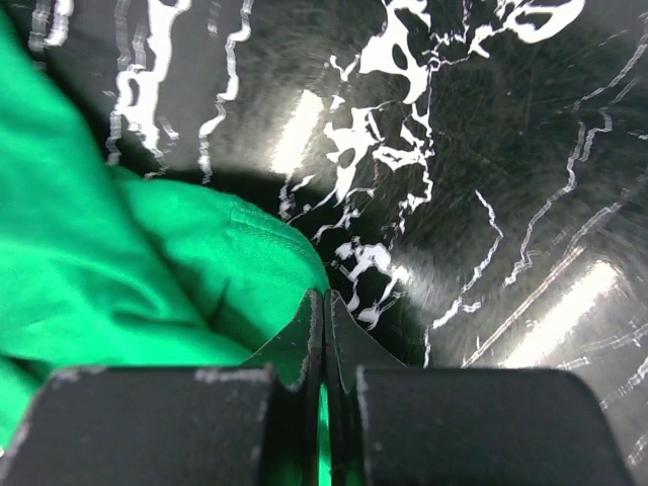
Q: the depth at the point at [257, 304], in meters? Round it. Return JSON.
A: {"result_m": 0.19}
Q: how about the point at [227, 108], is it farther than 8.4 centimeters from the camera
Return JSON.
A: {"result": true}
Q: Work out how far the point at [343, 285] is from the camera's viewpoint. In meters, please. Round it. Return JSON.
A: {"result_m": 0.19}
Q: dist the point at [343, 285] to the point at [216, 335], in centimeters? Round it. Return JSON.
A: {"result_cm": 7}
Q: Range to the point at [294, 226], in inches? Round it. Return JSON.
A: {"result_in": 7}
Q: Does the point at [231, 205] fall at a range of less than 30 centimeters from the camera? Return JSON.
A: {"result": true}
